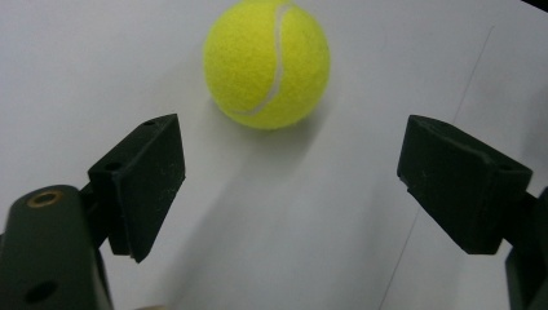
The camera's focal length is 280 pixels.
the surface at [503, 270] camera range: 15 cm
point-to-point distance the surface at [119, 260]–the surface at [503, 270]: 20 cm
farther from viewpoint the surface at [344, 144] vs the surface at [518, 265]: the surface at [344, 144]
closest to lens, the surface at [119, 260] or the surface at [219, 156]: the surface at [119, 260]
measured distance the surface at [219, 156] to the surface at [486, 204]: 12 cm
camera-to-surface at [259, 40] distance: 12 cm
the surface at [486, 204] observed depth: 7 cm
